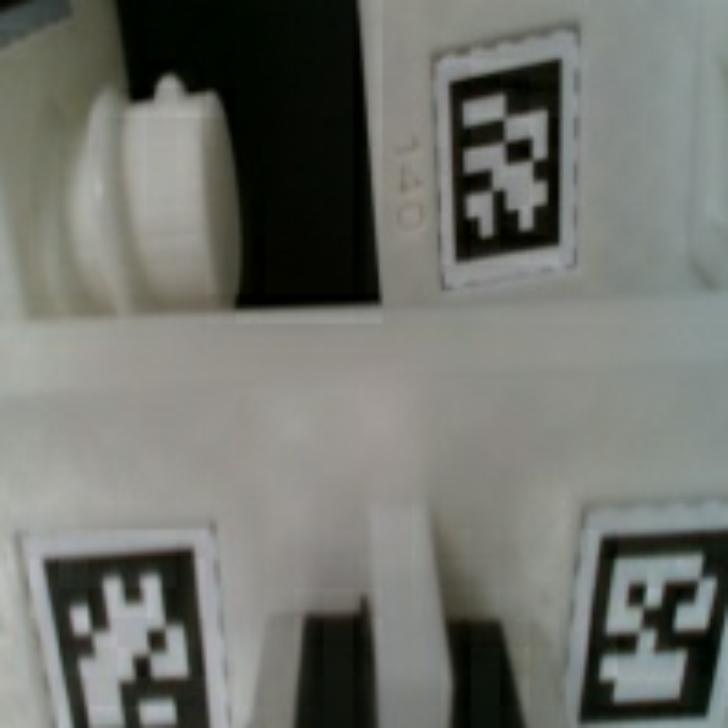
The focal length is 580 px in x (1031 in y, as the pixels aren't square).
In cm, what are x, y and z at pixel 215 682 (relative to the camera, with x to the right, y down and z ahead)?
(-2.0, 2.4, 7.9)

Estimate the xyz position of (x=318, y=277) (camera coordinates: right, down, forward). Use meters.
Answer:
(-0.010, -0.011, 0.126)

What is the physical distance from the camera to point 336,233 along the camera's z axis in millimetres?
124

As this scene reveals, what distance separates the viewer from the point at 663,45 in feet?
0.335

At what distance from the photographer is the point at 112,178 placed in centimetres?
8.3

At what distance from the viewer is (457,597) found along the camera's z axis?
0.077m

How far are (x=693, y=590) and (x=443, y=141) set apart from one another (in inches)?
2.27

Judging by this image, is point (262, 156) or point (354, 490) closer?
point (354, 490)

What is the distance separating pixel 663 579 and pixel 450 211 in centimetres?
5.2

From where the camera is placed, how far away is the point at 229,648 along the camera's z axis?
7.7 centimetres

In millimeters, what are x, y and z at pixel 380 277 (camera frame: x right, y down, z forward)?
(3, -10, 114)

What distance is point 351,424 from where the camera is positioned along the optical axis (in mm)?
70

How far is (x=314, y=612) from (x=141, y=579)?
0.073ft

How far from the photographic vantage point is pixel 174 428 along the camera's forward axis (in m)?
0.070

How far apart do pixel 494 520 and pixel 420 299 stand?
0.147 ft

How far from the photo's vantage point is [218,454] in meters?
0.071

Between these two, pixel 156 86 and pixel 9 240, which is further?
pixel 156 86

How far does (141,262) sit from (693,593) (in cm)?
8.0

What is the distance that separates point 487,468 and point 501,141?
47 mm

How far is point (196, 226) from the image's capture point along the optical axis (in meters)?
0.084
